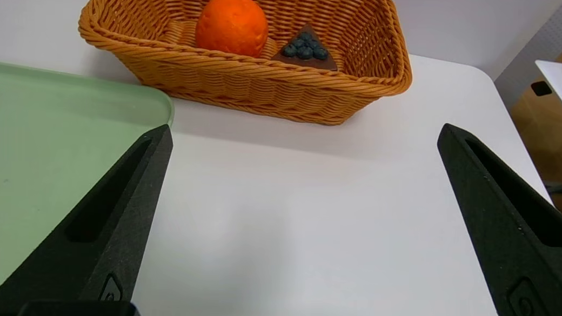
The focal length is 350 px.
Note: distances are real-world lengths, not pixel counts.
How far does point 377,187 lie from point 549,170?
1690mm

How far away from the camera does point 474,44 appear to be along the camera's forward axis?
49.3 cm

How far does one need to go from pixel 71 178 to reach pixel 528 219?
0.314 metres

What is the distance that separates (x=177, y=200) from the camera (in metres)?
0.300

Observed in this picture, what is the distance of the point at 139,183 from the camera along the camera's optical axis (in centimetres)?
9.5

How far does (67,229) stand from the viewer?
0.260 feet

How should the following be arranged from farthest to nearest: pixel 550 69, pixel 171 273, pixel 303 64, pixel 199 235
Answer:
1. pixel 550 69
2. pixel 303 64
3. pixel 199 235
4. pixel 171 273

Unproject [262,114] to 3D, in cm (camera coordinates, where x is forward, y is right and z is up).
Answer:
(37.8, -2.0, 4.7)

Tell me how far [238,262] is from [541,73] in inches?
45.64

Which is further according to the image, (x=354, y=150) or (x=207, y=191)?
(x=354, y=150)

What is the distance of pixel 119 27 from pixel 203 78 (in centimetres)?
10.1

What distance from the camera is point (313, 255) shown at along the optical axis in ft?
0.955

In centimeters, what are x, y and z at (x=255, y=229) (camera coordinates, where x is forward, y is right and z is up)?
(29.6, -2.2, -6.0)

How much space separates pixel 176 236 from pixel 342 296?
13.8 cm

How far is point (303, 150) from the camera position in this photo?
36.2 centimetres

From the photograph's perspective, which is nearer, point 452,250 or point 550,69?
point 452,250

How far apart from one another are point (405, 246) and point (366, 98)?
13.6 centimetres

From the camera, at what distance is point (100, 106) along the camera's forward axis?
0.345 metres

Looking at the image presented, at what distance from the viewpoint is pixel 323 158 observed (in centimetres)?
36.1

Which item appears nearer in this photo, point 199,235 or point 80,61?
point 199,235

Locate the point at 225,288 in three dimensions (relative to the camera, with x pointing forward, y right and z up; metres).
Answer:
(0.261, -0.042, -0.097)

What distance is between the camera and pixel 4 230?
0.256m

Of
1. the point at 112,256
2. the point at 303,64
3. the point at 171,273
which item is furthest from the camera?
the point at 303,64
